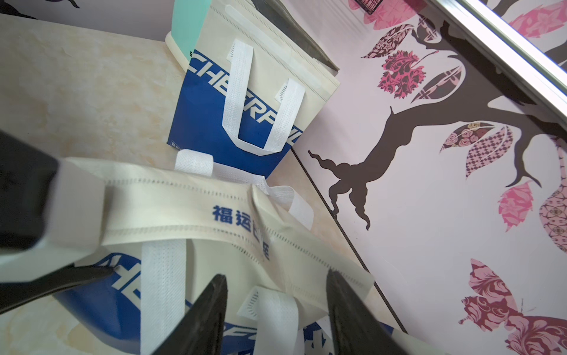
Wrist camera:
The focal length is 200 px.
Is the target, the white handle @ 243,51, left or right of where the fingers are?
left
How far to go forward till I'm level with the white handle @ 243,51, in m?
~0.236m
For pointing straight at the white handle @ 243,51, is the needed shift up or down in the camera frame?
up
